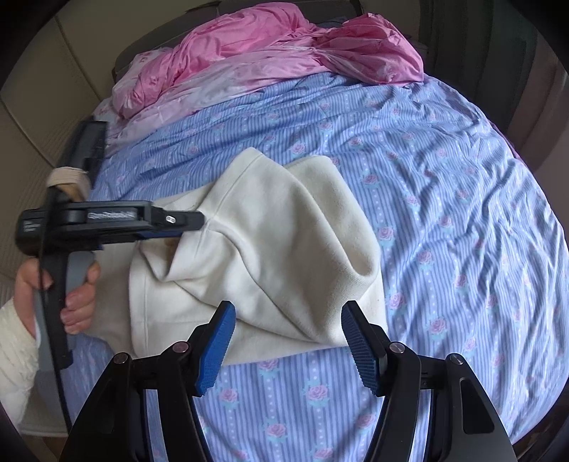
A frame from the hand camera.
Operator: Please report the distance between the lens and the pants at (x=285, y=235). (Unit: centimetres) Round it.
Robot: 23 cm
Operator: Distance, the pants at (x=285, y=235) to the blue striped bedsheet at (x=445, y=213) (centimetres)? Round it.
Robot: 23 cm
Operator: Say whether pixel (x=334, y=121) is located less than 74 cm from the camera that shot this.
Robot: yes
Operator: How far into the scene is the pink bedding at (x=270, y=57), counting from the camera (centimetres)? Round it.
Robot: 40 cm
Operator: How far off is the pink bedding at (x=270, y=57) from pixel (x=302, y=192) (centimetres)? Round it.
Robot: 45 cm
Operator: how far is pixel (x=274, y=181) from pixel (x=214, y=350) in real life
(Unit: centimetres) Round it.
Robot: 20 cm
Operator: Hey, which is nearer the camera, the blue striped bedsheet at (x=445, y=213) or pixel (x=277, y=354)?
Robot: pixel (x=277, y=354)
